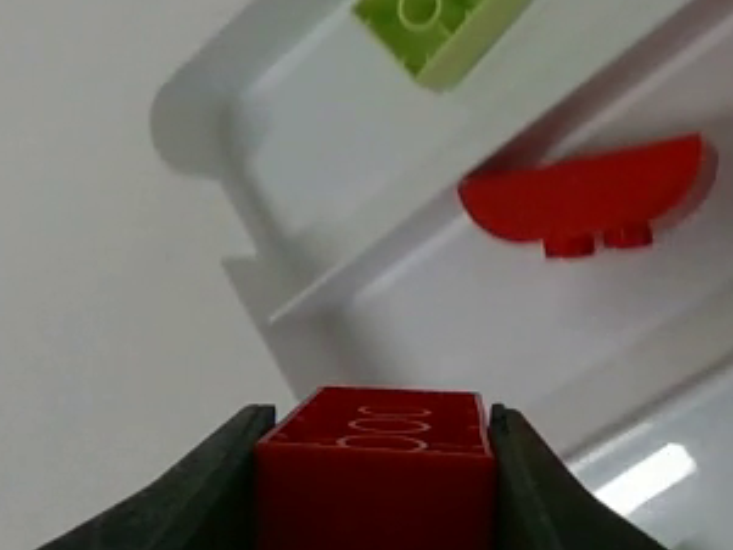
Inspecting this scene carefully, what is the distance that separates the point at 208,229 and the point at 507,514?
0.240 metres

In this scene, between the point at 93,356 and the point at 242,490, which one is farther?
the point at 93,356

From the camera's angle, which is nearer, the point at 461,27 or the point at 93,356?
the point at 461,27

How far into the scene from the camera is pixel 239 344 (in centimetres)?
32.8

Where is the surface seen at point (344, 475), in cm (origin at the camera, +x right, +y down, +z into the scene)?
(-0.3, 2.5, 11.8)

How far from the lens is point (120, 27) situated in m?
0.349

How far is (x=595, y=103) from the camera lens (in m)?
0.261

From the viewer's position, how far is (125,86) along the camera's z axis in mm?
349

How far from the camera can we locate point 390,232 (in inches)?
10.88

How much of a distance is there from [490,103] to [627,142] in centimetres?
4.3

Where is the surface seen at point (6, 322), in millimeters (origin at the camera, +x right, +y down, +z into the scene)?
(-140, 19, 379)

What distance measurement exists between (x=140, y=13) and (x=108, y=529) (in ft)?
0.921

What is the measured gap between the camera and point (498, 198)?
0.815 ft

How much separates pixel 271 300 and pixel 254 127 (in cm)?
6.4

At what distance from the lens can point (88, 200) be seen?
14.09 inches

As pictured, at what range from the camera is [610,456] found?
266mm

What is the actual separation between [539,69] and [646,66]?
0.034 metres

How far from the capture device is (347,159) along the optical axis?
12.01 inches

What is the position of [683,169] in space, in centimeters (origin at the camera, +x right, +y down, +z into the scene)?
(7.6, -2.5, 22.8)

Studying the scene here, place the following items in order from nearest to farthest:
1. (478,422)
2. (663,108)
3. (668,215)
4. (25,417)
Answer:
(478,422)
(668,215)
(663,108)
(25,417)

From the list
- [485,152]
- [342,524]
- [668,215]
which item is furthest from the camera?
[485,152]

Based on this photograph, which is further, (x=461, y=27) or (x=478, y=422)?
(x=461, y=27)

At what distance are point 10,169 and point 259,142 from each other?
11.5cm
